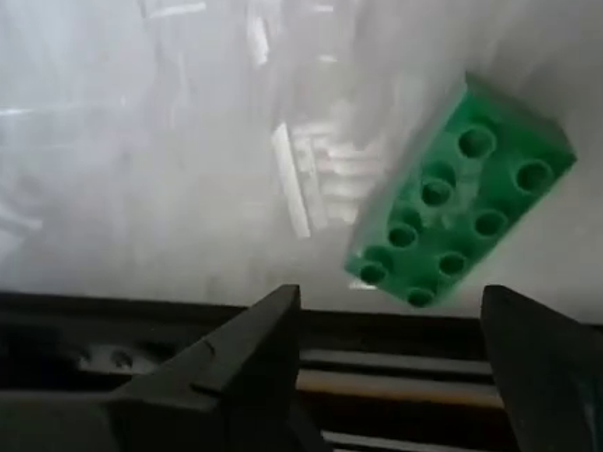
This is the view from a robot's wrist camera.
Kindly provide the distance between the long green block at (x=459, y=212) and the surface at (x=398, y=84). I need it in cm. approximately 4.0 cm
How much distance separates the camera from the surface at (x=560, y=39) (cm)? approximately 11.1 cm
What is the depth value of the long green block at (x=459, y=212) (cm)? approximately 12.3 cm
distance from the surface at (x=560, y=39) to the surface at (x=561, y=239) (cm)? approximately 6.4 cm
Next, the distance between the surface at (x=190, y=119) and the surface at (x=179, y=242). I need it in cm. approximately 5.4 cm
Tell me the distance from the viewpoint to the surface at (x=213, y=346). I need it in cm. approximately 7.4 cm
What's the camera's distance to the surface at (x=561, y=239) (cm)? approximately 14.2 cm
